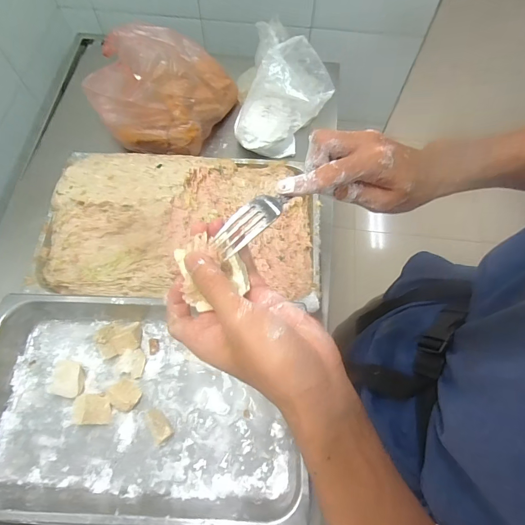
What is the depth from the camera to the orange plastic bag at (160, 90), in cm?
76.3
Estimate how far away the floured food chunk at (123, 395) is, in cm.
57.9
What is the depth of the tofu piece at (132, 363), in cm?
59.9
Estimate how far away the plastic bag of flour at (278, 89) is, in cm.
71.2
